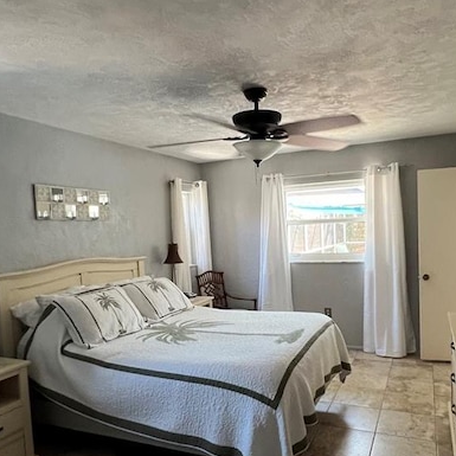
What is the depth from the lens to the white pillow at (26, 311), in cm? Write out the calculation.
Edges: (13, 318), (40, 306)
Physical size parallel to the image plane ≈ 22.2 cm
Size in the image = √((40 - 13)² + (318 - 306)²) = 30 px
Focal length ≈ 400 px
Depth = focal length · physical size / size in the image = 400 · 22.2 / 30 = 296.0 cm
